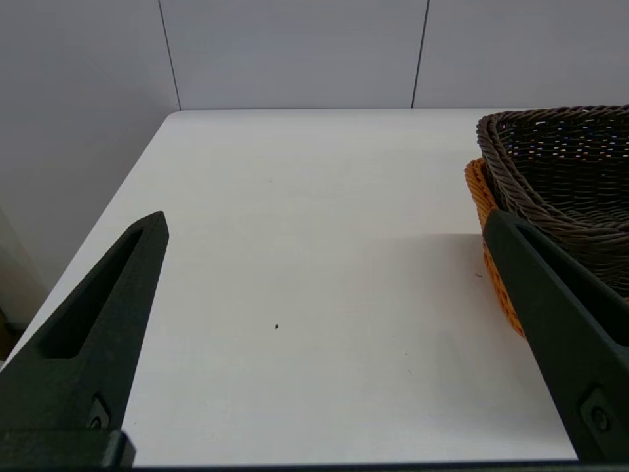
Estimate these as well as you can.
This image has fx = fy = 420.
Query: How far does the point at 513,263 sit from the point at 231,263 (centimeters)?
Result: Close to 34.3 centimetres.
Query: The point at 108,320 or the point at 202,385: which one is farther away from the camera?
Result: The point at 202,385, I'd say.
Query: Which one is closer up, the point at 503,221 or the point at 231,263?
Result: The nearer one is the point at 503,221.
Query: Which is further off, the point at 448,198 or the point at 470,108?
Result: The point at 470,108 is further.
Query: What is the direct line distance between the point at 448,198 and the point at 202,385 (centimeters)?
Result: They're about 35.6 centimetres apart.
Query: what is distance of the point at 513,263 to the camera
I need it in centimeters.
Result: The depth is 10.7 centimetres.
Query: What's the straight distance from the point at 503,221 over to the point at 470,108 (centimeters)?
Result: Close to 68.4 centimetres.
